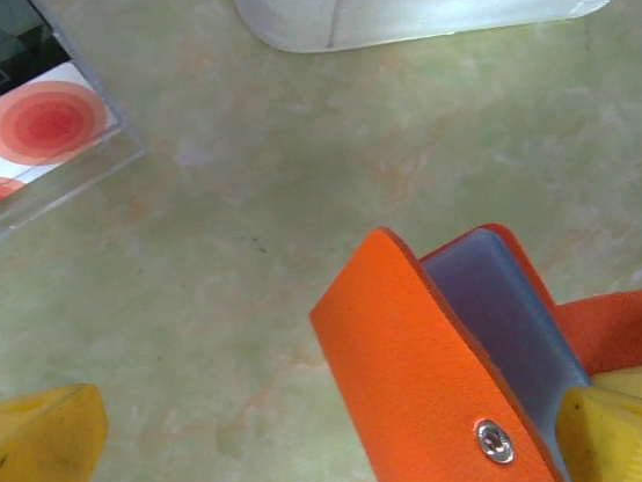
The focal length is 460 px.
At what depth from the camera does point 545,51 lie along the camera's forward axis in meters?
0.29

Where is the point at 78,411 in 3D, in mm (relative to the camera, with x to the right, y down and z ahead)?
(-46, 32, 86)

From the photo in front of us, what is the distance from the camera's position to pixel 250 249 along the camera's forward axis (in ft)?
0.83

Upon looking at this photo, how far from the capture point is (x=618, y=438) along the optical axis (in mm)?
75

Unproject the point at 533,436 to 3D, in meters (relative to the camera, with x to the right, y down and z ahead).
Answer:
(0.039, 0.036, 0.083)

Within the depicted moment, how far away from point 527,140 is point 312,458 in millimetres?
223

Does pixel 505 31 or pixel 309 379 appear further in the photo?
pixel 505 31

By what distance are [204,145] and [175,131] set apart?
0.02 meters

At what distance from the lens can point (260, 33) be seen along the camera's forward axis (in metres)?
0.26

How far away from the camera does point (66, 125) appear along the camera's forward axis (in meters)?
0.23

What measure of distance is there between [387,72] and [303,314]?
15.2cm

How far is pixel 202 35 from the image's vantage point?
0.867 feet

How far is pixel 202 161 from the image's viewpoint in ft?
0.84

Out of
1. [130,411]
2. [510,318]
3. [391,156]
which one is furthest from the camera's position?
[391,156]

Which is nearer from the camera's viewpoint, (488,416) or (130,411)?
(488,416)

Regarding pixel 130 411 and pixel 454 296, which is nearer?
pixel 454 296

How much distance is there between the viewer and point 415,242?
262 mm

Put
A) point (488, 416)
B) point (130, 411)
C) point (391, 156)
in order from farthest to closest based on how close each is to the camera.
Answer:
point (391, 156)
point (130, 411)
point (488, 416)

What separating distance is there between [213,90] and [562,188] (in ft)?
0.71

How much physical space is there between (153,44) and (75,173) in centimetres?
8.6

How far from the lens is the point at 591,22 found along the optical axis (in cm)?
29.2

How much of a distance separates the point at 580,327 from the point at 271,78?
8.27 inches

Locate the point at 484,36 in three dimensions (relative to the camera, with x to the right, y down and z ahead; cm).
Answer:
(10.3, -12.9, 28.3)
